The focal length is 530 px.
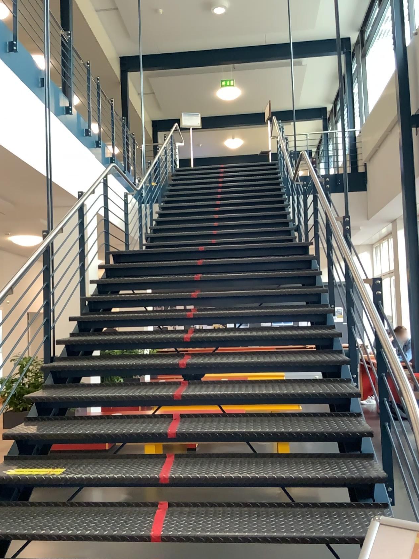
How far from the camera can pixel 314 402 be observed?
3.38 m

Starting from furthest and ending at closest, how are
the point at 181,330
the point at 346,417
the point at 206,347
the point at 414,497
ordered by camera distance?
1. the point at 181,330
2. the point at 206,347
3. the point at 346,417
4. the point at 414,497

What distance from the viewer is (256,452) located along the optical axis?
296cm

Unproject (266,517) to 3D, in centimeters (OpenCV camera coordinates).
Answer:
(27, 112, 249)

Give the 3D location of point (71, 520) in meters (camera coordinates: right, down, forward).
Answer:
(-0.68, 1.18, 2.59)

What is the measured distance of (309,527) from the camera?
245 cm

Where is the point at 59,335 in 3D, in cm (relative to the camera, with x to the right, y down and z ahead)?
(-122, 45, 430)

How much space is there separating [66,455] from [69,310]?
1757 millimetres

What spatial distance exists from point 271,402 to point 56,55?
3.44 meters

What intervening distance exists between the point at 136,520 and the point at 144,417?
819mm

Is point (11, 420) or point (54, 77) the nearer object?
point (11, 420)

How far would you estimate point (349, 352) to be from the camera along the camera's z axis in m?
3.72

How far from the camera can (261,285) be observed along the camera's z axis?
16.0ft

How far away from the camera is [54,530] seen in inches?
99.2

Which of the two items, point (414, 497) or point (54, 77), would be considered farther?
point (54, 77)

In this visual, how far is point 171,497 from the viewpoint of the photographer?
8.86 ft

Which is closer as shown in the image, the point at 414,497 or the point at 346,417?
the point at 414,497

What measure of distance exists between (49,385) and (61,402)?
10.0 inches

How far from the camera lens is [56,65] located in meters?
4.62

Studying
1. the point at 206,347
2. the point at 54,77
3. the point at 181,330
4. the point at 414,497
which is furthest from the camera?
the point at 54,77

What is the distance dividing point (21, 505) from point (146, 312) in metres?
2.10

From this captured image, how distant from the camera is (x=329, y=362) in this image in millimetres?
3820

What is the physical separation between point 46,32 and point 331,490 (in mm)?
4121
